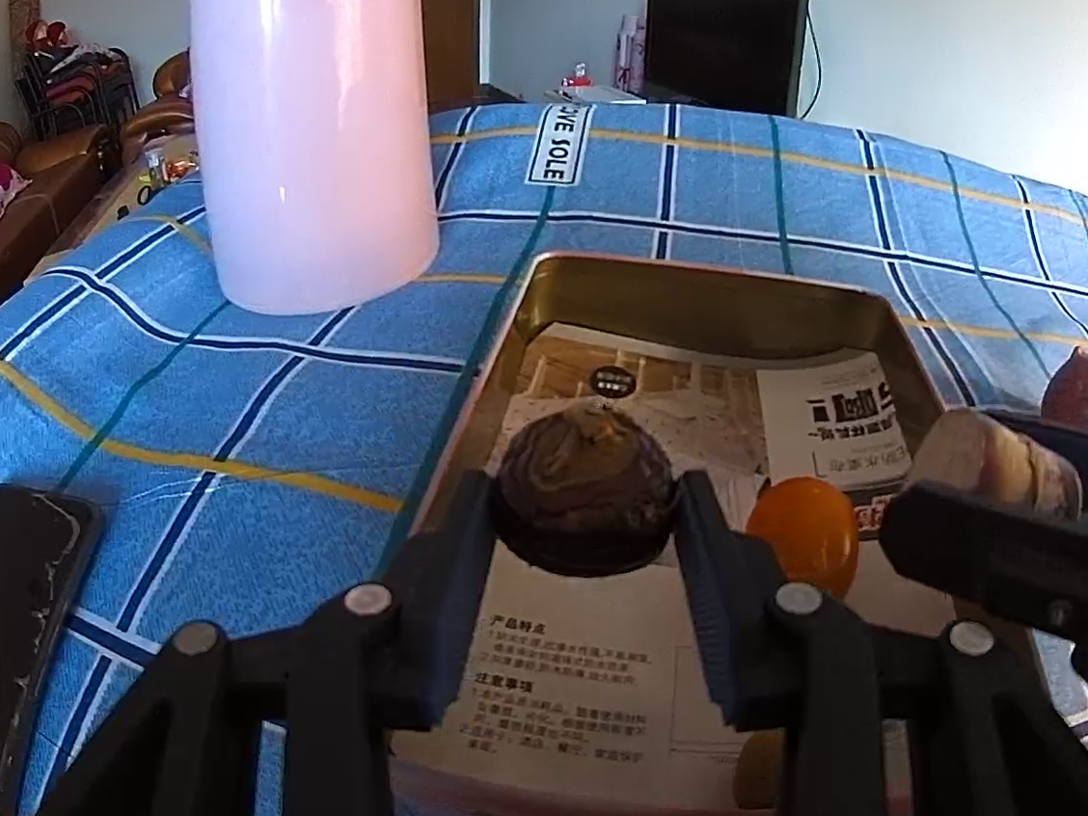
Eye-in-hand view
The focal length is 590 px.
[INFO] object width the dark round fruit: 3.5 cm.
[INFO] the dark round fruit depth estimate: 10.6 cm.
